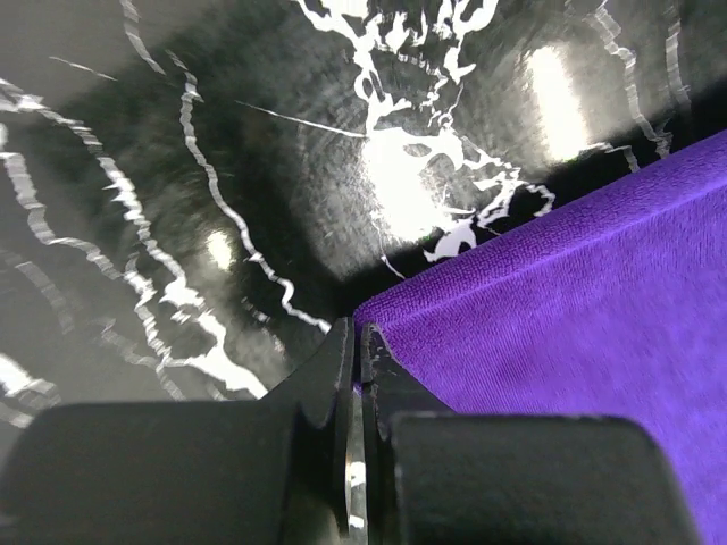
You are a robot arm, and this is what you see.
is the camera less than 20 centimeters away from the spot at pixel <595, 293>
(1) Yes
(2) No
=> 1
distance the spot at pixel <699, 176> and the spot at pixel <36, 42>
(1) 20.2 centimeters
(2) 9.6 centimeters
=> 1
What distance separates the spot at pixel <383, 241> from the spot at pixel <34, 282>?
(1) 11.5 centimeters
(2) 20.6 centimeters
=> 1
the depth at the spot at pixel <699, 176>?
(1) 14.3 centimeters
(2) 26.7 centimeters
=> 1
